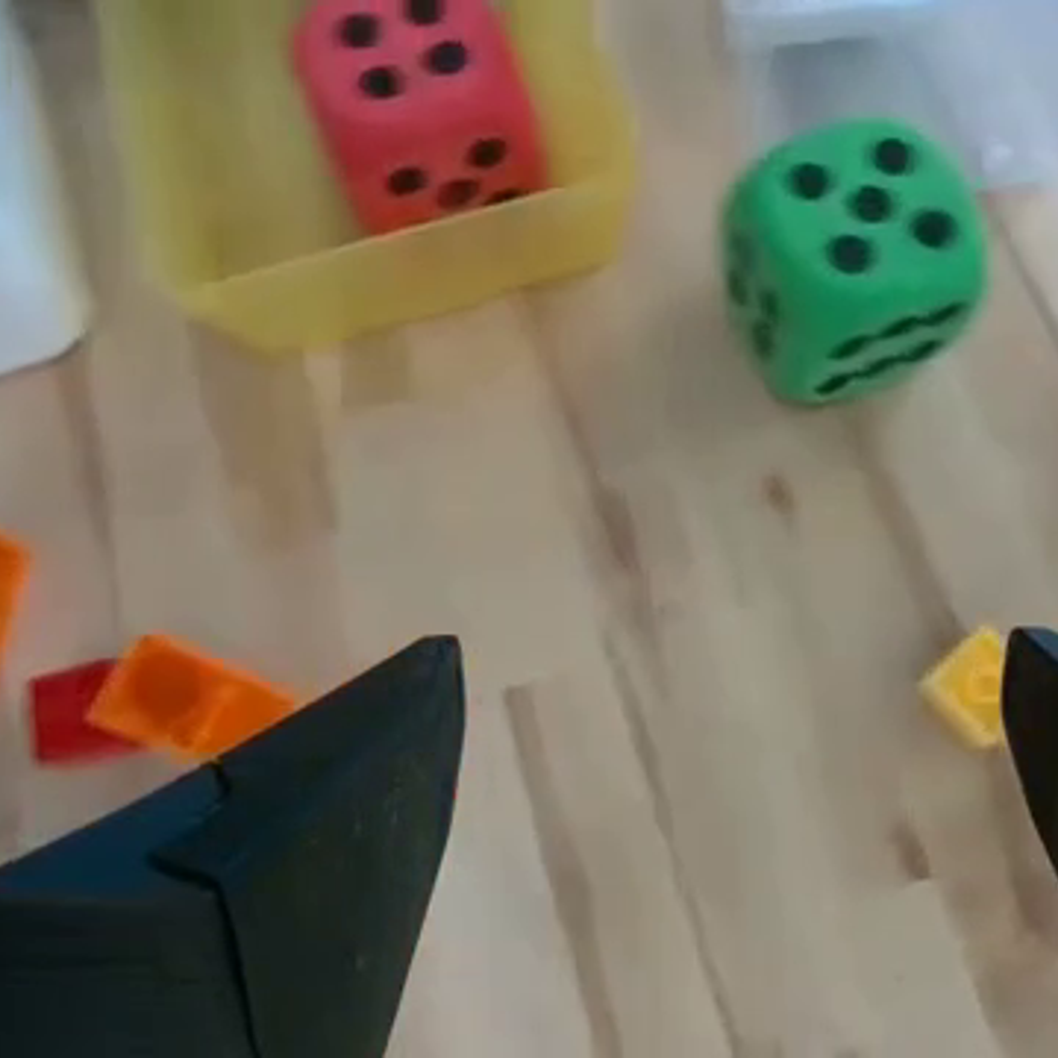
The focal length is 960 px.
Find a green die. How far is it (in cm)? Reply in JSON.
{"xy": [850, 218], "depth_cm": 33.5}
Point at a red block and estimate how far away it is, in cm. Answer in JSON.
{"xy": [66, 745], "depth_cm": 33.2}
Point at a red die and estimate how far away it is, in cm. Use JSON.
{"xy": [407, 60], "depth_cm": 34.9}
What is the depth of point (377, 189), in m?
0.36
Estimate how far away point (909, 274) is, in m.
0.33
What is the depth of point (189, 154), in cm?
42.3
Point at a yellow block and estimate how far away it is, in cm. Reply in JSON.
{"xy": [959, 686], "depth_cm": 34.3}
